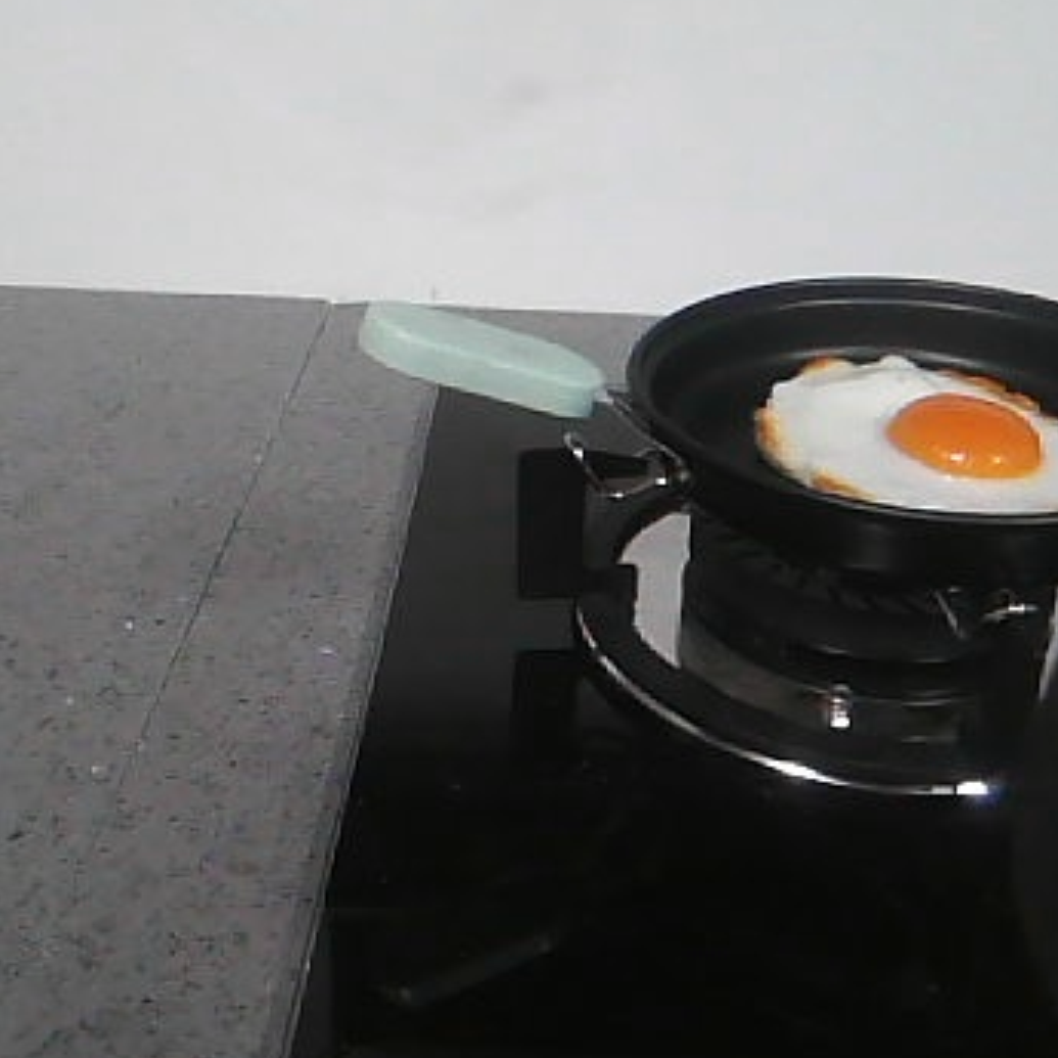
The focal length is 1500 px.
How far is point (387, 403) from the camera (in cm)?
62.1
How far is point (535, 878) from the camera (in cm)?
36.4
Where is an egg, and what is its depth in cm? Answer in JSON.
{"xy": [890, 430], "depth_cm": 42.7}
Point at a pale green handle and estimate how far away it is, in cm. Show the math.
Pixel: (427, 345)
Endpoints: (364, 326), (600, 391)
Size in the image = sqrt((600 - 364)^2 + (391 - 326)^2) = 245 px
Real size: about 6.2 cm
Distance = focal length * real size / size in the image = 1500 * 6.2 / 245 = 38.0 cm
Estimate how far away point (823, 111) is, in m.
0.679
